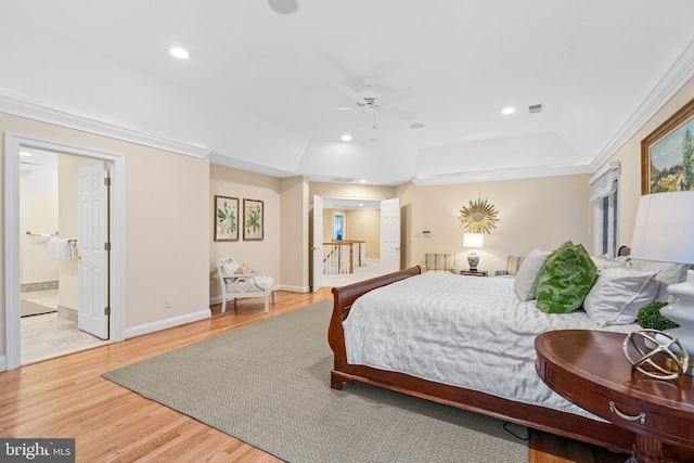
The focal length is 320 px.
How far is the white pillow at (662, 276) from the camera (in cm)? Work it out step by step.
Opposite edges: (626, 262), (688, 269)
Physical size ≈ 34.6 cm
Apparent size = sqrt((688 - 626)^2 + (269 - 262)^2) = 62 px
Distance from the camera = focal length * physical size / apparent size = 320 * 34.6 / 62 = 178.6 cm
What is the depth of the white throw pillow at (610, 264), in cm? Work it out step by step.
Opposite edges: (595, 265), (625, 260)
Physical size ≈ 23.7 cm
Apparent size = sqrt((625 - 595)^2 + (265 - 260)^2) = 30 px
Distance from the camera = focal length * physical size / apparent size = 320 * 23.7 / 30 = 252.8 cm
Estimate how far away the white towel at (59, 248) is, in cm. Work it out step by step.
Opposite edges: (47, 248), (73, 248)
Physical size ≈ 33.5 cm
Apparent size = 73 - 47 = 26 px
Distance from the camera = focal length * physical size / apparent size = 320 * 33.5 / 26 = 412.3 cm
